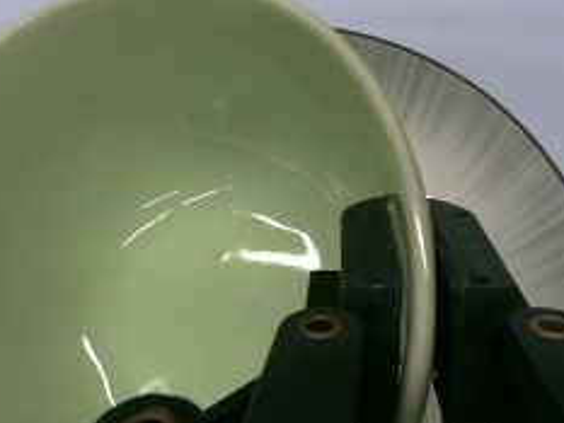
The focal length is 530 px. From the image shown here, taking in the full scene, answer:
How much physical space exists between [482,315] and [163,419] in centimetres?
4.2

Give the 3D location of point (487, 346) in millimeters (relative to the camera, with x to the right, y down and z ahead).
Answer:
(29, 19, 70)

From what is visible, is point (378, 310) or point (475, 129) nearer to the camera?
point (378, 310)

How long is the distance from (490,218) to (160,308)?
9.0 cm

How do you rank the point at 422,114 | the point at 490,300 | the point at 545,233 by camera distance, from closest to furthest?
the point at 490,300, the point at 545,233, the point at 422,114

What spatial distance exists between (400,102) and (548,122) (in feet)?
0.169

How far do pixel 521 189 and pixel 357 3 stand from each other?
0.101 metres

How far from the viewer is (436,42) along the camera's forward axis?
0.179 metres

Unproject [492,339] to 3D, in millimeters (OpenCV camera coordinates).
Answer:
(29, 18, 70)

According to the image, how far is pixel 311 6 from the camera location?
197 millimetres

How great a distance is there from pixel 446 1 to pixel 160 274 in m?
0.137

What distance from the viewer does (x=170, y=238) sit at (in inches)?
5.50

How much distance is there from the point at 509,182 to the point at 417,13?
0.084 m

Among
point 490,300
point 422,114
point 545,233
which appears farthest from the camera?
point 422,114

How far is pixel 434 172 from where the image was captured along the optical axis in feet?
0.493

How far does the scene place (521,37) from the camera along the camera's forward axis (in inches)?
6.78

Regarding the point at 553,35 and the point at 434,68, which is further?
the point at 553,35

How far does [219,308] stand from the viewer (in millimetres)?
138

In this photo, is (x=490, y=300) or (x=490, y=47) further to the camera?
(x=490, y=47)

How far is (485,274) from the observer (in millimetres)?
72

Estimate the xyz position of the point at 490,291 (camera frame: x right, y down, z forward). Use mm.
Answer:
(29, 11, 69)

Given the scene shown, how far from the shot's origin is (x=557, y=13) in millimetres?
173

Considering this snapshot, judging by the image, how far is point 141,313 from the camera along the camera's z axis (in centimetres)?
13.9
